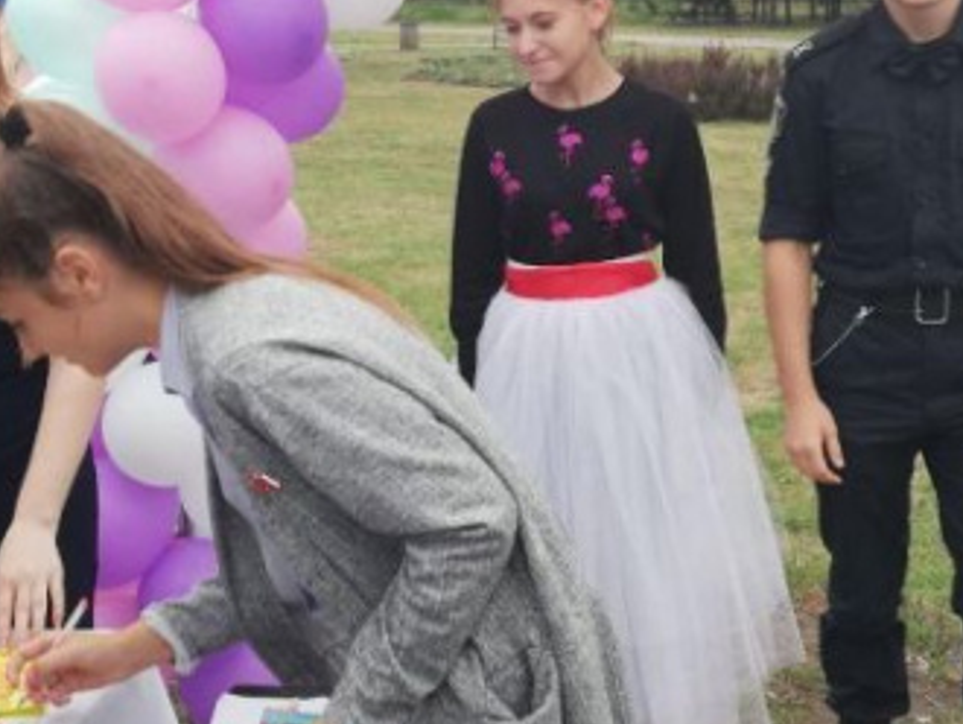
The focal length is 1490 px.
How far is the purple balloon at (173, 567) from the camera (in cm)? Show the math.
Endpoints: (139, 597), (213, 544)
True size ≈ 22.0 cm
Size in the image = √((213 − 139)² + (597 − 544)²) = 91 px
Depth = focal length × true size / size in the image = 1490 × 22.0 / 91 = 360.2 cm
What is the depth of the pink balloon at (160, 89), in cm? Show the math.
Endpoints: (160, 12), (160, 150)
True size ≈ 29.3 cm
Size in the image = 150 − 12 = 138 px
Depth = focal length × true size / size in the image = 1490 × 29.3 / 138 = 316.4 cm
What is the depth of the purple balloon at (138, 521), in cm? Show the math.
Endpoints: (97, 436), (103, 587)
True size ≈ 36.4 cm
Size in the image = √((103 − 97)² + (587 − 436)²) = 151 px
Depth = focal length × true size / size in the image = 1490 × 36.4 / 151 = 359.2 cm
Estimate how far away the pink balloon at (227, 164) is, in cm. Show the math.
Endpoints: (204, 131), (279, 211)
True size ≈ 24.6 cm
Size in the image = √((279 − 204)² + (211 − 131)²) = 110 px
Depth = focal length × true size / size in the image = 1490 × 24.6 / 110 = 333.2 cm
